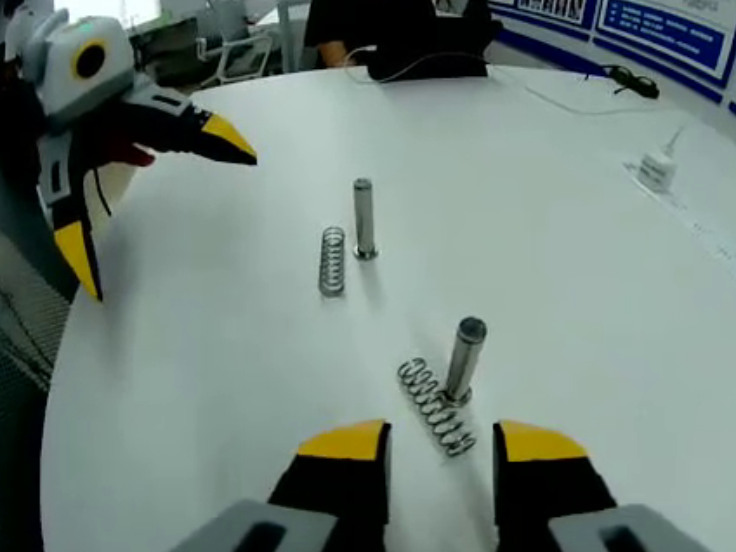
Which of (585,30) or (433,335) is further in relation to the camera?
(585,30)

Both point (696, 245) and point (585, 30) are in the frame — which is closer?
point (696, 245)

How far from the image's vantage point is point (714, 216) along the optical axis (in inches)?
10.82

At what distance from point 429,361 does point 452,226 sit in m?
0.12

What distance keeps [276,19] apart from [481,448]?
7.284 ft

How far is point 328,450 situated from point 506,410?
4.31 inches

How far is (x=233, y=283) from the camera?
0.24 meters

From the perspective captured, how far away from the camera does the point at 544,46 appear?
2.48m

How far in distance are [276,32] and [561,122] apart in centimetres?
178.2

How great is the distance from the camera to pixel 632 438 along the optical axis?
140mm

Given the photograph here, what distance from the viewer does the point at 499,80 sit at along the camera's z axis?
0.58 meters

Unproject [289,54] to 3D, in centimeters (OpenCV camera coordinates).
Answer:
(-30.8, -74.2, 107.6)

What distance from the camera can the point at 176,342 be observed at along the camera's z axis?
20.4cm

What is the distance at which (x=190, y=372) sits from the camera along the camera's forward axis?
190mm

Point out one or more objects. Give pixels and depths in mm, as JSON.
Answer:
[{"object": "upright pin", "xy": [466, 349], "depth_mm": 136}, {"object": "spring", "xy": [433, 403], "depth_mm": 172}]

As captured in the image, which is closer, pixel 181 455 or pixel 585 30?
pixel 181 455

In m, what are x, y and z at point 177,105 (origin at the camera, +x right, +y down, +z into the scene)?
(-0.147, -0.119, 0.223)

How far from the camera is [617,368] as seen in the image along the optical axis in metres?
0.17
